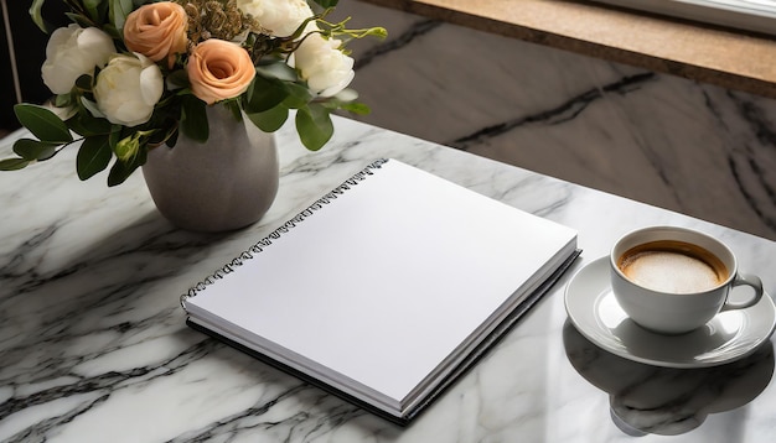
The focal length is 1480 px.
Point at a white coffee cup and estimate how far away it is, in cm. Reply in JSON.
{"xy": [676, 279], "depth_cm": 103.9}
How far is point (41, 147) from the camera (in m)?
1.087
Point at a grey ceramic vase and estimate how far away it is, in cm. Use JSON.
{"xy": [215, 176], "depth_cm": 113.7}
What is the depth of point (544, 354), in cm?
103.7
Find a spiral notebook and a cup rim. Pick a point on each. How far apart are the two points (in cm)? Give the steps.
Spiral notebook: pixel (386, 286), depth: about 107.5 cm
Cup rim: pixel (674, 229), depth: about 106.3 cm
Offset in the image plane: about 21.2 cm
Depth offset = 107.5 - 106.3 = 1.2 cm
Distance = sqrt(offset in the image plane^2 + depth offset^2) = sqrt(21.2^2 + 1.2^2) = 21.2 cm
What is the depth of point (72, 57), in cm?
104.8
